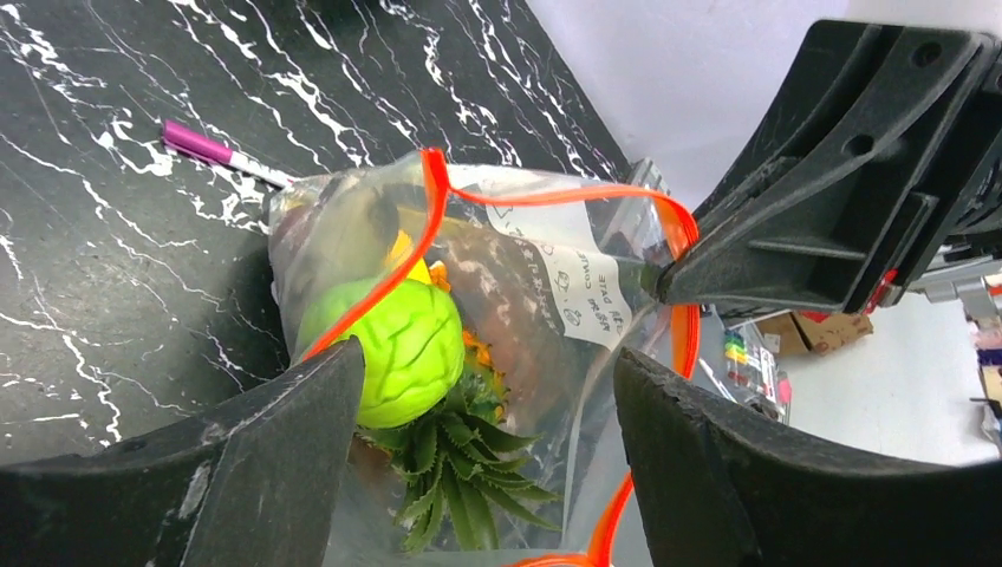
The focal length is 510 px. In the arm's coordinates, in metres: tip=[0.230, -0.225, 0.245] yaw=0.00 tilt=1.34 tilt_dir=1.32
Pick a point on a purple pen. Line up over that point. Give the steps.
Purple pen: pixel (189, 142)
Spot straight below the gripper: (400, 372)
Offset right in the picture ~ -0.049 m
Offset up in the picture ~ 0.167 m
Picture right, in the arm's axes = (cos(yaw), sin(yaw)) = (cos(0.00), sin(0.00)) = (1.000, 0.000)
Picture up, in the arm's axes = (-sin(yaw), cos(yaw)) = (0.000, 1.000)
Move = offset right * picture right + offset up * picture up = -0.049 * (1.000, 0.000) + 0.167 * (0.000, 1.000) = (-0.049, 0.167) m
Target = tip + move = (0.230, -0.225) + (-0.049, 0.167) = (0.181, -0.058) m
Length of the move = sqrt((-0.049)**2 + 0.167**2) = 0.174 m
Lined up before moving (within 0.02 m)? 0.174 >= 0.02, so no
